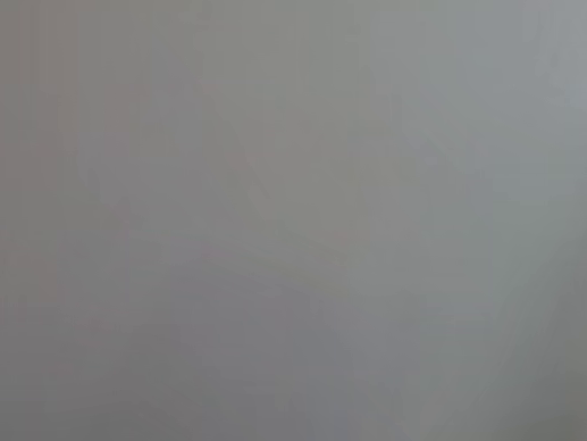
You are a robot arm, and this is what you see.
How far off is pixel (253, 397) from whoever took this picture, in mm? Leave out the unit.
490
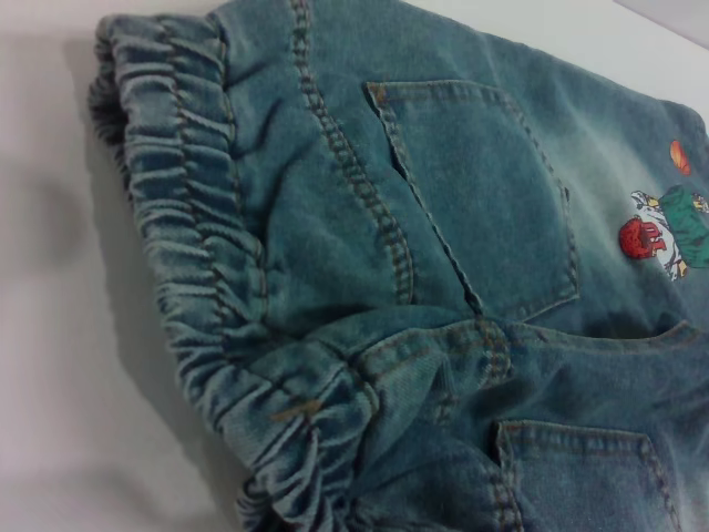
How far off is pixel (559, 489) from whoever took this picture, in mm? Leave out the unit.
355
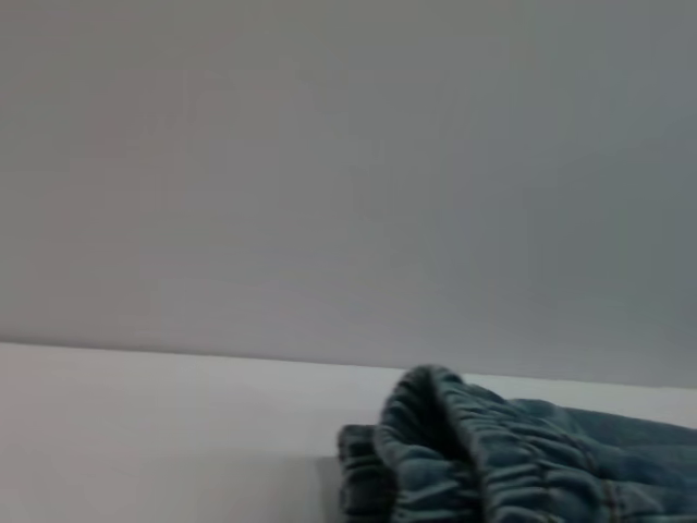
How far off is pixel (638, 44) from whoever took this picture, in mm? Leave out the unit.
330
